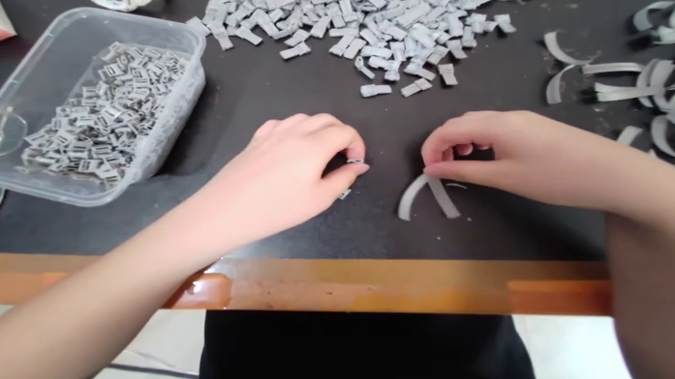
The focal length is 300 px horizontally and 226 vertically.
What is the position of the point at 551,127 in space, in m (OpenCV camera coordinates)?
(0.119, -0.046, 0.170)

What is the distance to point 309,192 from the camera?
0.18 meters

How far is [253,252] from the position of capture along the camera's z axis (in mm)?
252

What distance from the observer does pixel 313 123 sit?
20.1 cm

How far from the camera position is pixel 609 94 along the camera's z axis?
249mm

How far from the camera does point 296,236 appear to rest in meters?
0.26

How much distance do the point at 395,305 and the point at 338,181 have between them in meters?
0.13

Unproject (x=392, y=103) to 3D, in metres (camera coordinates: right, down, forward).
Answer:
(0.048, -0.097, 0.250)

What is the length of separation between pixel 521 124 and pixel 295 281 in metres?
0.21

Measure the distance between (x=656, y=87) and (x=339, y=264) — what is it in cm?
33.3

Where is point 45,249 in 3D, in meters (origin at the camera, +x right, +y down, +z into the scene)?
(-0.231, 0.061, 0.252)

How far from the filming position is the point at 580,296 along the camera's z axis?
266mm

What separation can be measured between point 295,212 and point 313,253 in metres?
0.09

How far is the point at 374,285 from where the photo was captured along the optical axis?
0.26 m

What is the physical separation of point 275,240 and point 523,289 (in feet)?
0.61

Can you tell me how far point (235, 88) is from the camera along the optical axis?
24.3 centimetres

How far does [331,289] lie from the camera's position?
25.4 centimetres
